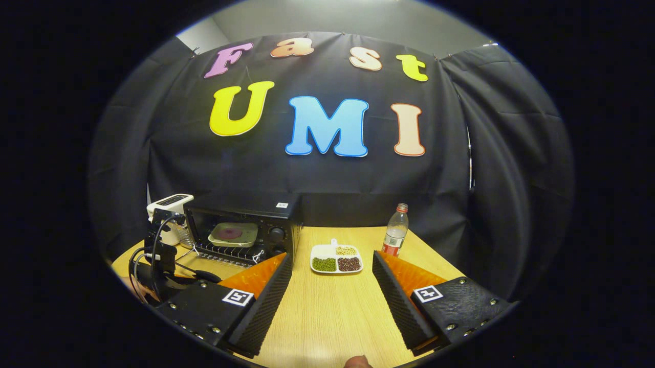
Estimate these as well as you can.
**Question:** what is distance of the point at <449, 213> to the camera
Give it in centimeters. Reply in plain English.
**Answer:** Its depth is about 69.8 centimeters.

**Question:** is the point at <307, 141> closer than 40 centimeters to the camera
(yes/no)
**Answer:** no

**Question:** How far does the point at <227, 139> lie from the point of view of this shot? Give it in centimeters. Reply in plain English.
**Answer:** Roughly 60.0 centimeters.

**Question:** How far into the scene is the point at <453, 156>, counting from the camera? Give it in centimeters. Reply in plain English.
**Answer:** The depth is 67.0 centimeters.

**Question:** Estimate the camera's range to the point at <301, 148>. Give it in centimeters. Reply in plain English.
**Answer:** The camera is 63.8 centimeters from the point at <301, 148>.

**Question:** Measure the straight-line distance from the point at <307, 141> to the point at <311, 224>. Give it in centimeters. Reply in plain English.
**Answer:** Roughly 39.6 centimeters.

